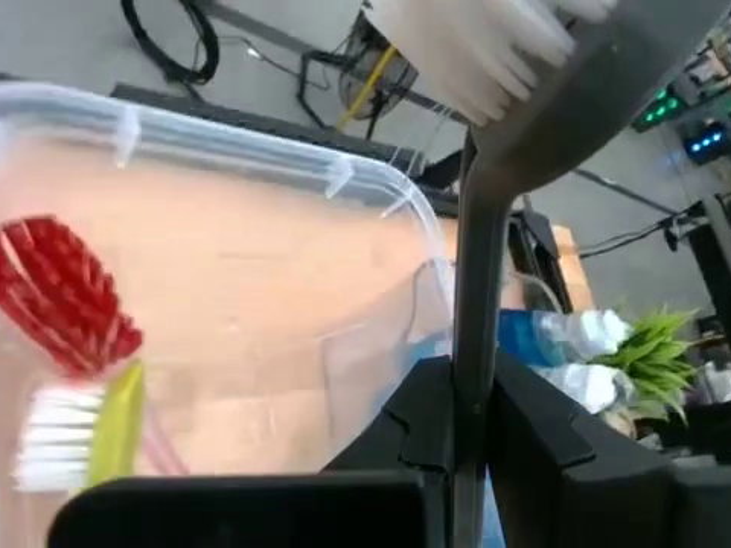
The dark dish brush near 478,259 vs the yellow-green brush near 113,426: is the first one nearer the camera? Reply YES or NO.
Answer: YES
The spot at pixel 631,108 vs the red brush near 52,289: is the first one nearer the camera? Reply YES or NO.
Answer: YES
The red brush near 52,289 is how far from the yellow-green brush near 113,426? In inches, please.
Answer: About 2.0 in
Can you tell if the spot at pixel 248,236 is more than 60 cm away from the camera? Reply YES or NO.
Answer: NO
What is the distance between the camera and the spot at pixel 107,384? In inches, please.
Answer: About 7.1 in
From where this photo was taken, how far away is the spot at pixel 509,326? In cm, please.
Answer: About 33.1 cm
